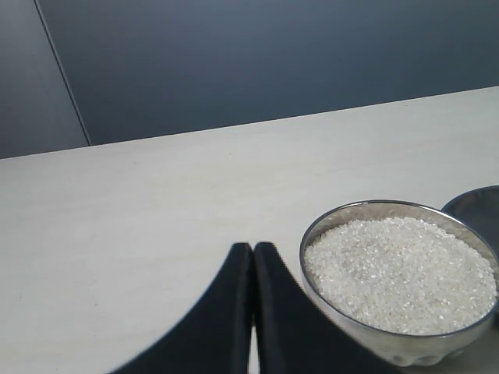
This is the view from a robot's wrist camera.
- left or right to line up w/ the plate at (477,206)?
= right
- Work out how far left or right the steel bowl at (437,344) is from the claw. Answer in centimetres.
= 10.8 right
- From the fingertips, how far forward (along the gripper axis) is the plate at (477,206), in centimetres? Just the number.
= 26.2
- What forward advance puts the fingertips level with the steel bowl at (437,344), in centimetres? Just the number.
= 7.5
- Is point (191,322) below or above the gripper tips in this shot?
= below
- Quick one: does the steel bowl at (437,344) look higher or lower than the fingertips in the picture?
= lower
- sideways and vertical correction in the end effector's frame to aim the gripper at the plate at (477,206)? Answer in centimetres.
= 23.6 right, 10.5 down
